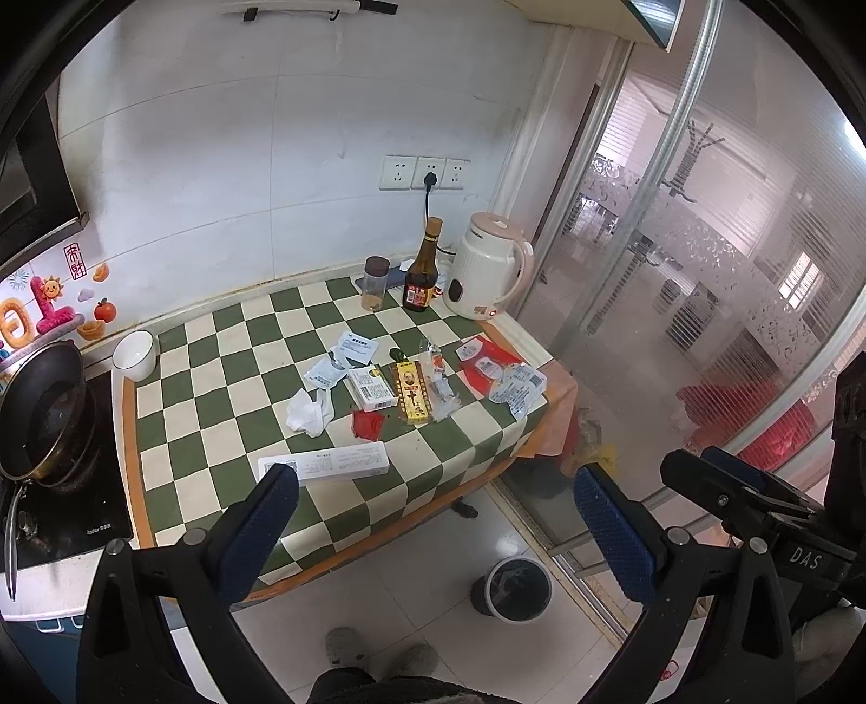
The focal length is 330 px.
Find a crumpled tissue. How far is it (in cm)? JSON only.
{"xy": [310, 413], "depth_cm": 52.7}
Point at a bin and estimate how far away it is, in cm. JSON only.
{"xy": [517, 588], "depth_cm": 99.0}
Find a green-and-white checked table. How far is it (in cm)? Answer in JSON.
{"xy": [217, 411], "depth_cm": 51.8}
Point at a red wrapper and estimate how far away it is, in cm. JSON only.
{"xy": [368, 424], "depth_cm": 57.6}
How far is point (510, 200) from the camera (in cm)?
80.4
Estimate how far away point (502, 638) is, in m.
0.943
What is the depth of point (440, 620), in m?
0.964
